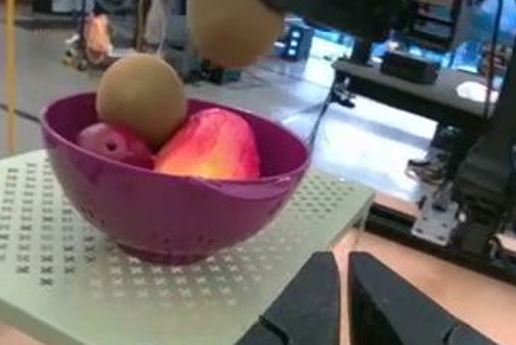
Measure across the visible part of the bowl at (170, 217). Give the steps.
Actual span ~ 11.8 cm
Edge pixels: (54, 173), (294, 189)
Span in pixels = sqrt((294 - 54)**2 + (189 - 173)**2) = 241 px
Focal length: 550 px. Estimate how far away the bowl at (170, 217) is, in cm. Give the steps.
Distance from the camera = focal length * actual span / span in pixels = 550 * 11.8 / 241 = 26.9 cm
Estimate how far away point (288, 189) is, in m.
0.279
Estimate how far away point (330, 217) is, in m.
0.420
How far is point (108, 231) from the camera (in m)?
0.271
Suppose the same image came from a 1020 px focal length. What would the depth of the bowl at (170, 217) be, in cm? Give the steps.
Distance from the camera = focal length * actual span / span in pixels = 1020 * 11.8 / 241 = 49.9 cm
